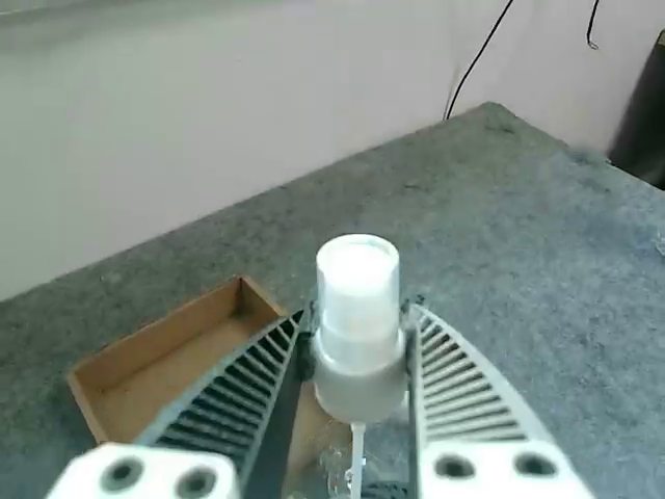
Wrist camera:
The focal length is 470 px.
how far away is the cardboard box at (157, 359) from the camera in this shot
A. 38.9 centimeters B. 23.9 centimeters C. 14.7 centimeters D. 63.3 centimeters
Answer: A.
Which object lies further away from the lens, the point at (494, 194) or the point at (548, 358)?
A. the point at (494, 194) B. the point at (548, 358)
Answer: A.
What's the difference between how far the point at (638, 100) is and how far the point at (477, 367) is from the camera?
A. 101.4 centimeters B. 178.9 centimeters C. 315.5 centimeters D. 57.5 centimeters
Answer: A.
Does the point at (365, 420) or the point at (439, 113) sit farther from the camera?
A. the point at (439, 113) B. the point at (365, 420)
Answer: A.
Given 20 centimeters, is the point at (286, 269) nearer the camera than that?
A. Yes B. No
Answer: B.
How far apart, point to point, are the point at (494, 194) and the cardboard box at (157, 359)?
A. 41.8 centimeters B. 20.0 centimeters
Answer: A.
